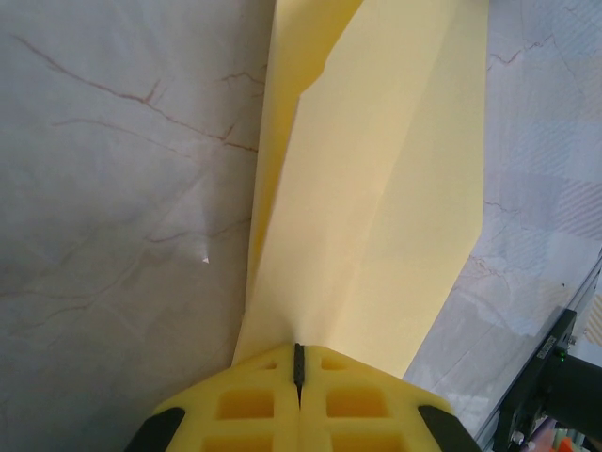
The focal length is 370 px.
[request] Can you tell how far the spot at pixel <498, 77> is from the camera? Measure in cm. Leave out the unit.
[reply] 14.0
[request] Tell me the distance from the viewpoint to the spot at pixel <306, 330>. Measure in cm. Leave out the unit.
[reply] 9.3
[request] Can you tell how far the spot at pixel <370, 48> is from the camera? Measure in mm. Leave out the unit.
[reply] 85
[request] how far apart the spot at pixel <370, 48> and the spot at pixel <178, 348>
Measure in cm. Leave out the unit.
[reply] 7.7
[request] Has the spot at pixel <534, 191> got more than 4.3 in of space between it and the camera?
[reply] yes
